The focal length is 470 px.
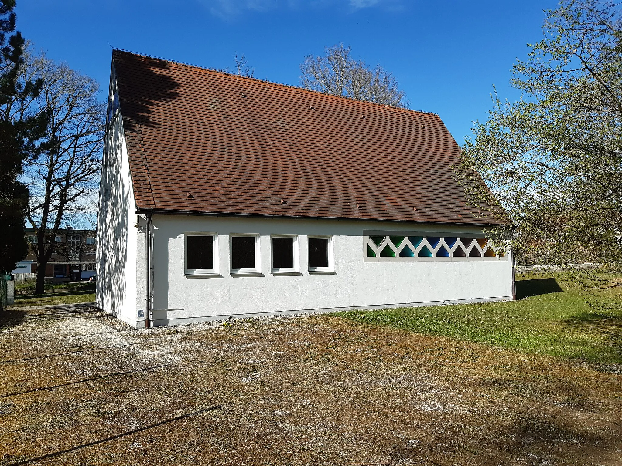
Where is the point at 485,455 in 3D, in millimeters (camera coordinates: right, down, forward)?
(1588, 2024, 4301)

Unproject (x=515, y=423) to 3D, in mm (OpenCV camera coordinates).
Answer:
(2211, 2063, 5109)

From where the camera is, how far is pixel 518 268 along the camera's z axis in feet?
38.9

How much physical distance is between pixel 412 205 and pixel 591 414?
38.5ft

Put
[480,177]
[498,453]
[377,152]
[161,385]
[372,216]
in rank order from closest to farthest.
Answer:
[498,453]
[161,385]
[480,177]
[372,216]
[377,152]

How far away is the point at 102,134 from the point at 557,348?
107 ft

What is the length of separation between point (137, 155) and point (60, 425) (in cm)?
917

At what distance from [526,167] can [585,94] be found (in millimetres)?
1461

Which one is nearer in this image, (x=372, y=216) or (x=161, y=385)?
(x=161, y=385)

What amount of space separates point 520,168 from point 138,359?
766cm

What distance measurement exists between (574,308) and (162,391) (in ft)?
45.1

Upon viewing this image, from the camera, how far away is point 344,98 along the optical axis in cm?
2003

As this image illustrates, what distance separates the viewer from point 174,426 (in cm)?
510

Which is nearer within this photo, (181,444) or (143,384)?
(181,444)

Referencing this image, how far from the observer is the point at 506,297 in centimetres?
1847

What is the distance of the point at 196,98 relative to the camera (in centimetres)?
1587

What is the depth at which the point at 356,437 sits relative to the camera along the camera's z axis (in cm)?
477

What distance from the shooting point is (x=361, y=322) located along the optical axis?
12.8 m

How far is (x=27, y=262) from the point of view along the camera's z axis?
7062cm

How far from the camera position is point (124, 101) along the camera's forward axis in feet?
46.3

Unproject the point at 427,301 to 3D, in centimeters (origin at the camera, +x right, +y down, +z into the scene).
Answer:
(412, 241, 1666)

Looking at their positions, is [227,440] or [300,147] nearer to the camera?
[227,440]

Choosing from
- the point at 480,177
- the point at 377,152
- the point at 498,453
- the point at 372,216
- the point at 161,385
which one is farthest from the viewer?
the point at 377,152
